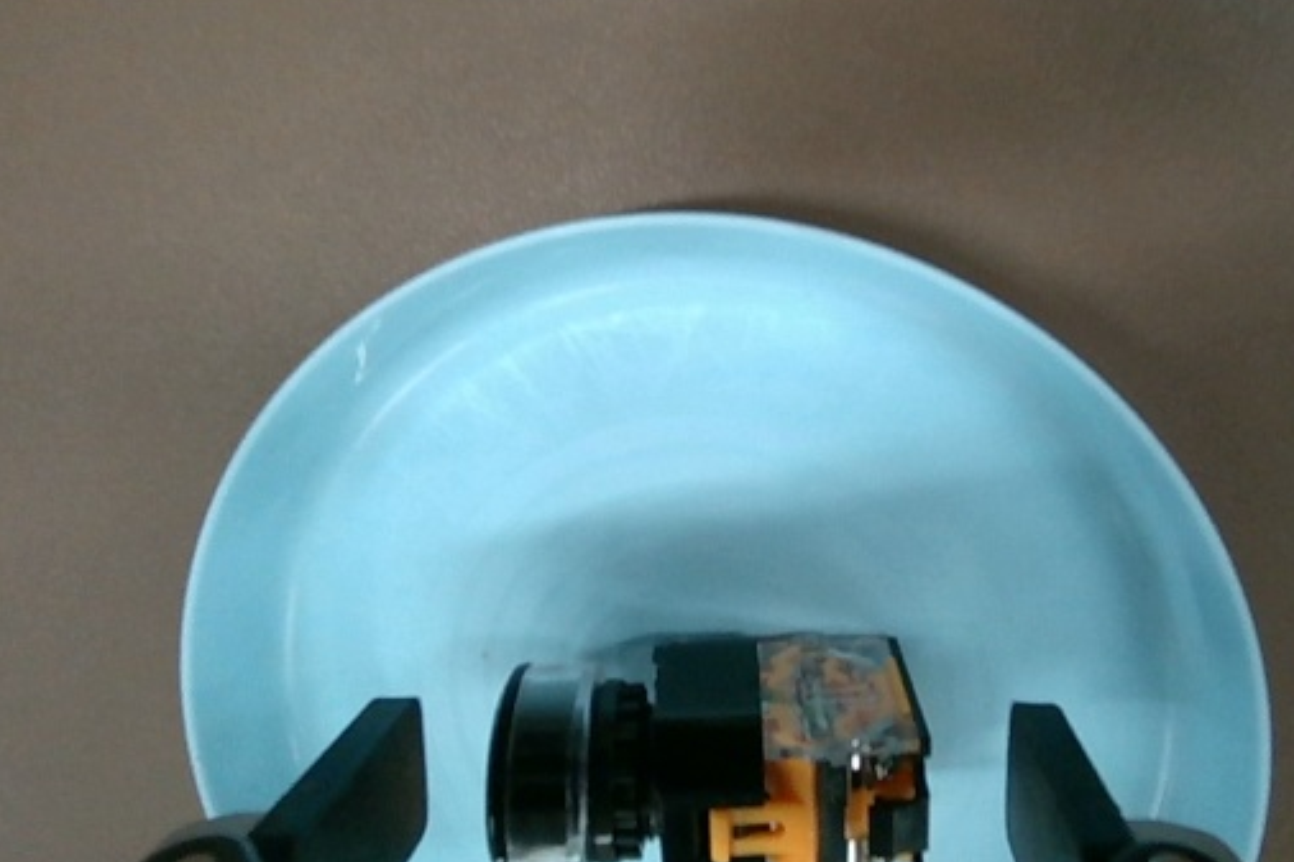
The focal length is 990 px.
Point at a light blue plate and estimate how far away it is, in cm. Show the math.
Position in the image: (607, 433)
Edges: (190, 598), (1241, 598)
Size in the image = 1241 - 190 = 1051 px
Real size ≈ 17.3 cm
Depth = focal length * real size / size in the image = 990 * 17.3 / 1051 = 16.3 cm
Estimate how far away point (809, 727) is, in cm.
15.0
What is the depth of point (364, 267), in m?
0.172
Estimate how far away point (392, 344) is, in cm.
16.0
